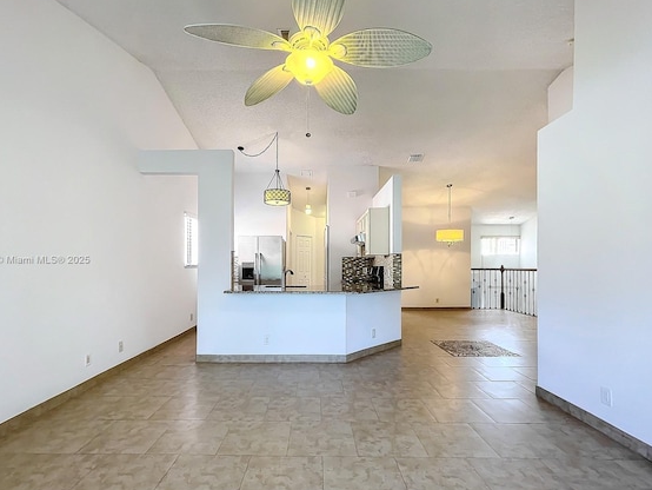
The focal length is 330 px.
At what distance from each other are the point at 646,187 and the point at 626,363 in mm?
1199

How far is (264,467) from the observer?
195 centimetres

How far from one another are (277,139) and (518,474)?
18.2ft

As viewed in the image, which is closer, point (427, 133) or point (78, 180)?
point (78, 180)

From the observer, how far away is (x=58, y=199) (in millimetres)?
2893

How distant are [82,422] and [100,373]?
0.97 metres

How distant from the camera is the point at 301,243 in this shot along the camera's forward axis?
974cm

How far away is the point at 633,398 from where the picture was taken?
2.26m

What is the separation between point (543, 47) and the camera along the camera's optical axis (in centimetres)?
379

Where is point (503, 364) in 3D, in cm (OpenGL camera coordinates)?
(226, -155, -424)

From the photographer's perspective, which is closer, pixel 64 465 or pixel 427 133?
pixel 64 465

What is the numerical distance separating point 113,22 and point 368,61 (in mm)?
2826

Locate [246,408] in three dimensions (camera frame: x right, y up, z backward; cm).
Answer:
(-70, -144, -280)

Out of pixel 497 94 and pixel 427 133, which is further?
pixel 427 133

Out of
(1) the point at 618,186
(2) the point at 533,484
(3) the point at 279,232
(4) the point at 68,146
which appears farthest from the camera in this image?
(3) the point at 279,232

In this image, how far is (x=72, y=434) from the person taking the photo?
7.61ft

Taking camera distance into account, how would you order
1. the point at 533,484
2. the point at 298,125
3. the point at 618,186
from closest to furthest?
1. the point at 533,484
2. the point at 618,186
3. the point at 298,125

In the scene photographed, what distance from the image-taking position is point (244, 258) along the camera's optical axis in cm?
717

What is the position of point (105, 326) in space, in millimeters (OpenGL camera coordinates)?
(-2427, -905, -3495)

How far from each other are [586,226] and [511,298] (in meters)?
8.25

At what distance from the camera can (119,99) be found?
3819 millimetres

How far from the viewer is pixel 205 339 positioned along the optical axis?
4.18 meters

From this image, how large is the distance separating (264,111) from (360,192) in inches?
102
